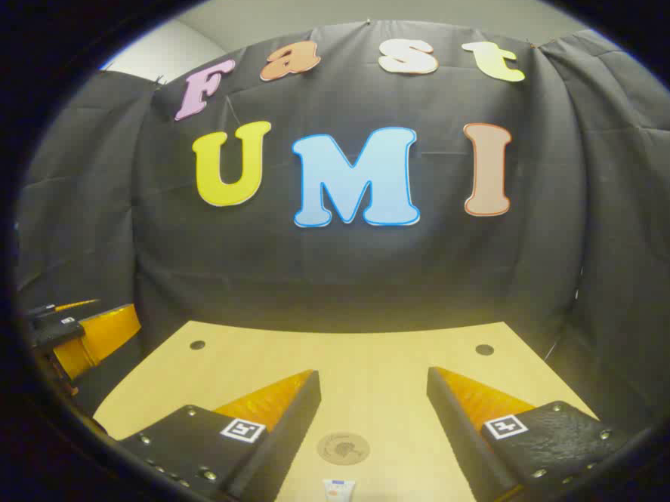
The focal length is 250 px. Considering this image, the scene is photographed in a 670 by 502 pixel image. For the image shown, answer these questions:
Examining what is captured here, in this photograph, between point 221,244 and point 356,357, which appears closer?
point 356,357

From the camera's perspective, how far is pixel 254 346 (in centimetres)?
63.6

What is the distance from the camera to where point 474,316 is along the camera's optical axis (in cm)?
67.5

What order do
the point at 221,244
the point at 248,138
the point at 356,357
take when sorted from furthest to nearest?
the point at 221,244 → the point at 248,138 → the point at 356,357

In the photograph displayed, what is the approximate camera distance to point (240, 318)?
2.547ft

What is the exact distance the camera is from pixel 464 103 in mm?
536

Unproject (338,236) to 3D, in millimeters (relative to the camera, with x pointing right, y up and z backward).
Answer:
(10, 45, -672)

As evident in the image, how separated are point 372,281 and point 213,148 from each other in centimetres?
69.8

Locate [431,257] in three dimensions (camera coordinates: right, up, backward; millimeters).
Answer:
(273, -18, -648)

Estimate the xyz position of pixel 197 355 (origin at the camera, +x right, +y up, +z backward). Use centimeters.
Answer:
(-41.8, -33.1, -56.8)

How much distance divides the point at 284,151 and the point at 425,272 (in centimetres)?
57.3

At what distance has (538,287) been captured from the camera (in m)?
0.575

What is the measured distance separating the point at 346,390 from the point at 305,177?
24.19 inches

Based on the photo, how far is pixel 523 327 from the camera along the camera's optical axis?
0.612m

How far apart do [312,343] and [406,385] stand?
305mm

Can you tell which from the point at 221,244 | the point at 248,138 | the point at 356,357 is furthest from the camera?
the point at 221,244

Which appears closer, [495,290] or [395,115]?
[395,115]

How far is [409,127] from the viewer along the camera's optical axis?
0.582 m

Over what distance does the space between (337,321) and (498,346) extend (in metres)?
0.494

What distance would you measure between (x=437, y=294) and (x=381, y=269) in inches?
7.72

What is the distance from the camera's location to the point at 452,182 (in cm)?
59.7

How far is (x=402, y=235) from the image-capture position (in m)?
0.645

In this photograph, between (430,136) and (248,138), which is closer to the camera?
(430,136)
